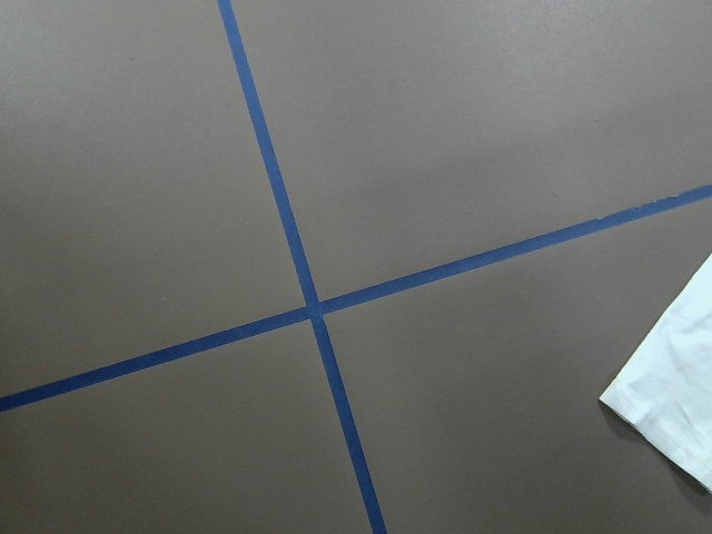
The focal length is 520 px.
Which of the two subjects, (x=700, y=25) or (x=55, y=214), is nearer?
(x=55, y=214)

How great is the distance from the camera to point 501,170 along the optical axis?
1.322ft

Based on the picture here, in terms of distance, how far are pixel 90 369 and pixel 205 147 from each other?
0.185m

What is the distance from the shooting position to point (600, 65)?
1.360 feet

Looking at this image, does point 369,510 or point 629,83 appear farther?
point 629,83

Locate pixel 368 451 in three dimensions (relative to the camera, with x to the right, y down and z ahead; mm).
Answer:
(9, 132, 378)

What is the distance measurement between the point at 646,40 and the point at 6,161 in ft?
1.680

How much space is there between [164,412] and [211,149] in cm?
19.9

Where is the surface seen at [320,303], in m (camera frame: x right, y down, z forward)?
(-0.027, 0.025, 0.388)

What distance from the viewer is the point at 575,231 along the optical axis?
400 millimetres

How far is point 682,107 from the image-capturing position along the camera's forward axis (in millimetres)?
414

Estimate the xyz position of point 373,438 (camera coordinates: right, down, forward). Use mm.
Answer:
(12, 124, 379)

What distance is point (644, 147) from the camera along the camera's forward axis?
1.343ft

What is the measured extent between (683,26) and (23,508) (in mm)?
628

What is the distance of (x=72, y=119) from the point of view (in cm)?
39.4

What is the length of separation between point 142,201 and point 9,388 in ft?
0.542

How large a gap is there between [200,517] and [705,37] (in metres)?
0.544

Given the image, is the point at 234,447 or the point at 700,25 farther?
the point at 700,25

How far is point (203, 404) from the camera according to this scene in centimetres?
37.7

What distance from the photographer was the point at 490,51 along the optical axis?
1.352 feet

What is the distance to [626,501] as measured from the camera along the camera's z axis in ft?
1.252
